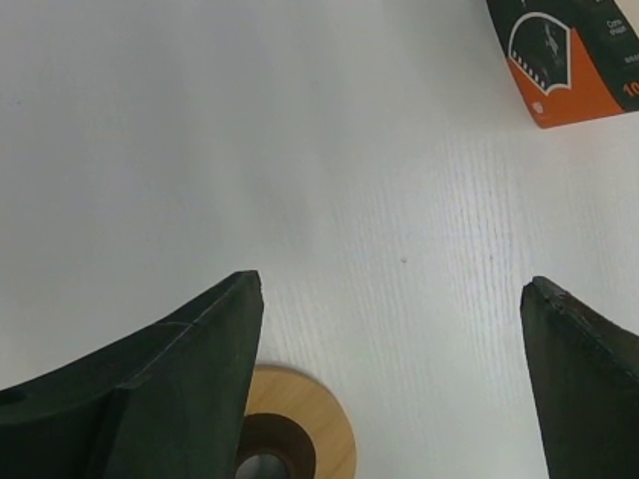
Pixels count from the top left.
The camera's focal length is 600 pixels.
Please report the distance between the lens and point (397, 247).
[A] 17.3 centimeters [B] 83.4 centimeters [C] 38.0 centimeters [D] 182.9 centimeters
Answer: C
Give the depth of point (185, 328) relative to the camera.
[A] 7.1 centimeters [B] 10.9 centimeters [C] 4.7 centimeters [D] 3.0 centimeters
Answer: B
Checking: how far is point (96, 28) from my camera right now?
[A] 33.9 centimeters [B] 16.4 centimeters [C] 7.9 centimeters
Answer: A
